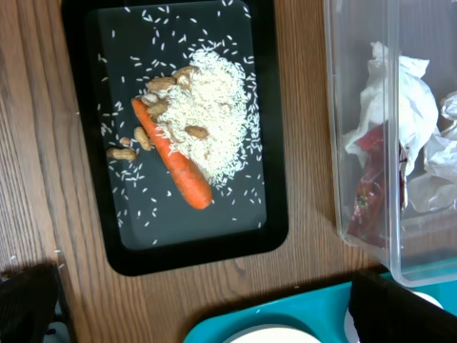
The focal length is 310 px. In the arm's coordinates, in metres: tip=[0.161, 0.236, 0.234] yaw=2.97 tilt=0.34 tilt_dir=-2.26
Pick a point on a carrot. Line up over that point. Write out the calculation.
Carrot: at (189, 180)
Spot straight below the gripper: (164, 168)
Gap right in the image ≈ 0.025 m
Gap up in the image ≈ -0.009 m
Image right, in the arm's axes = (cos(yaw), sin(yaw)) = (cos(2.97), sin(2.97)) = (-0.985, 0.171)
Image up, in the arm's axes = (-sin(yaw), cos(yaw)) = (-0.171, -0.985)
Move = gap right × image right + gap up × image up = 0.025 × (-0.985, 0.171) + (-0.009) × (-0.171, -0.985) = (-0.023, 0.013) m
New position = tip + move = (0.161, 0.236) + (-0.023, 0.013) = (0.138, 0.249) m
Length of the move = √((-0.023)² + 0.013²) = 0.026 m
Lined up to begin with (within 0.02 m)? 0.026 ≥ 0.02, so no
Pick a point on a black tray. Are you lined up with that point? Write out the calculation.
Black tray: at (188, 236)
Spot straight below the gripper: (164, 168)
Gap right in the image ≈ 0.027 m
Gap up in the image ≈ -0.078 m
Image right, in the arm's axes = (cos(yaw), sin(yaw)) = (cos(2.97), sin(2.97)) = (-0.985, 0.171)
Image up, in the arm's axes = (-sin(yaw), cos(yaw)) = (-0.171, -0.985)
Move = gap right × image right + gap up × image up = 0.027 × (-0.985, 0.171) + (-0.078) × (-0.171, -0.985) = (-0.013, 0.081) m
New position = tip + move = (0.161, 0.236) + (-0.013, 0.081) = (0.148, 0.317) m
Length of the move = √((-0.013)² + 0.081²) = 0.082 m
Lined up (within 0.02 m)? 0.082 ≥ 0.02, so no
